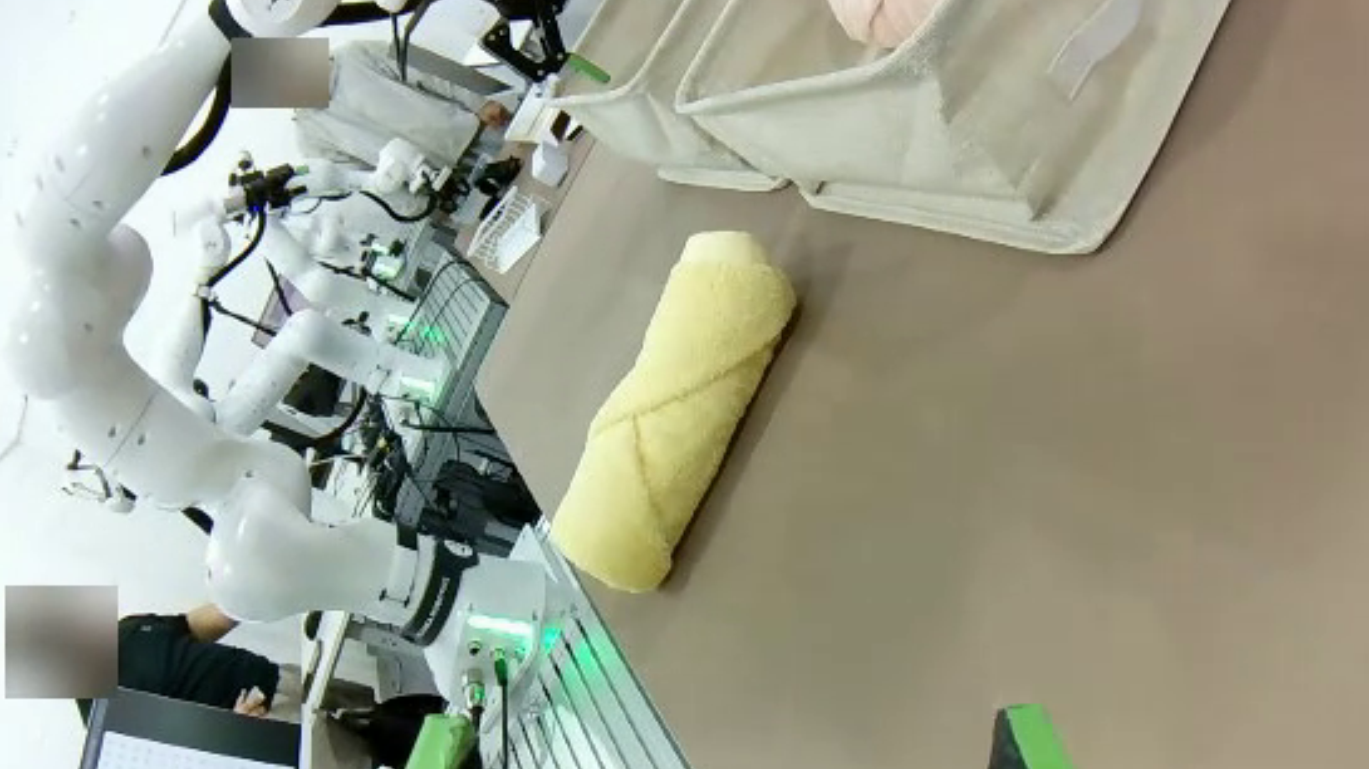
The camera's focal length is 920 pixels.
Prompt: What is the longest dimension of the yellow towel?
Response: approx. 221 mm

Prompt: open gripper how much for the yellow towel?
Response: approx. 76 mm

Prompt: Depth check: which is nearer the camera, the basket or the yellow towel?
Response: the basket

